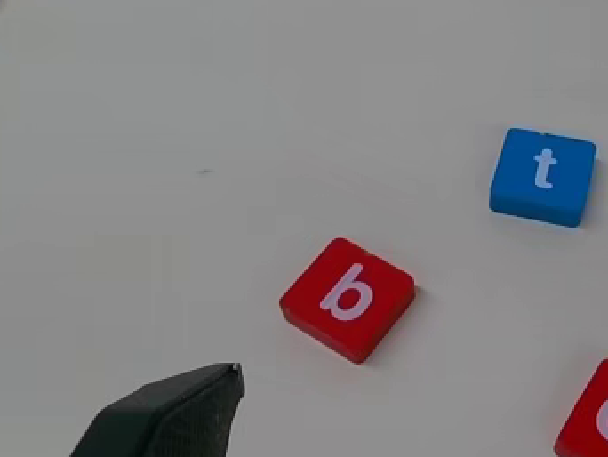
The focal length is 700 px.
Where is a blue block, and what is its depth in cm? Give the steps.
Location: (543, 182)
Edges: (497, 167), (589, 186)
Apparent span = sqrt((589 - 497)^2 + (186 - 167)^2) = 94 px
Real span ≈ 3.0 cm
Distance from the camera = focal length * real span / apparent span = 700 * 3.0 / 94 = 22.3 cm
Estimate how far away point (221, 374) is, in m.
0.097
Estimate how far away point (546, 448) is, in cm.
19.2
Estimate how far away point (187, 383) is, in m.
0.092
